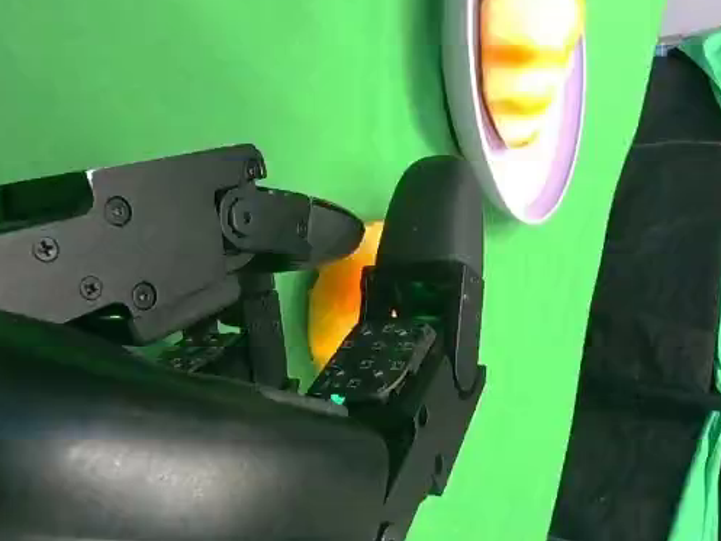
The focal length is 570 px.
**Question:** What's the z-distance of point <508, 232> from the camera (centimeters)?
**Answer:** 35.3 cm.

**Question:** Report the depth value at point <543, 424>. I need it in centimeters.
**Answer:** 43.6 cm.

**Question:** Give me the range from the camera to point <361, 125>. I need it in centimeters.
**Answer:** 22.9 cm.

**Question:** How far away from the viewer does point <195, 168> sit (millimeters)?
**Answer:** 87 mm.

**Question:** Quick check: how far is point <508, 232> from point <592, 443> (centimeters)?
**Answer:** 54.9 cm.

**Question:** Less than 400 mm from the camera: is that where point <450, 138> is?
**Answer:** Yes.

